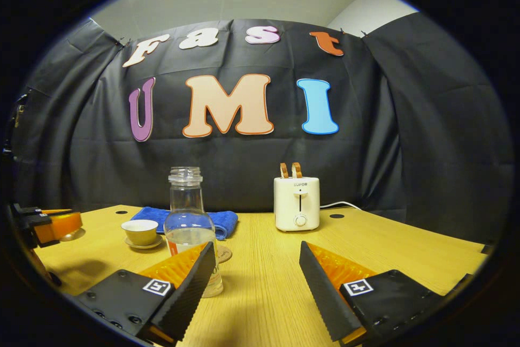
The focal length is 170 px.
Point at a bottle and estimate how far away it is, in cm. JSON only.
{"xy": [190, 223], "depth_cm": 16.5}
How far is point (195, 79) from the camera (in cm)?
63.6
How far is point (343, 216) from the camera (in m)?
0.57
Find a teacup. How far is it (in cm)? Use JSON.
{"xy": [142, 232], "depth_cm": 27.5}
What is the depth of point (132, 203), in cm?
66.8
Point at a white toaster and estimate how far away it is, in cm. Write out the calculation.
Position in the image: (297, 202)
Opposite edges: (273, 204), (320, 204)
Size in the image = 320 - 273 = 47 px
True size ≈ 13.2 cm
Distance from the camera = focal length × true size / size in the image = 170 × 13.2 / 47 = 47.7 cm
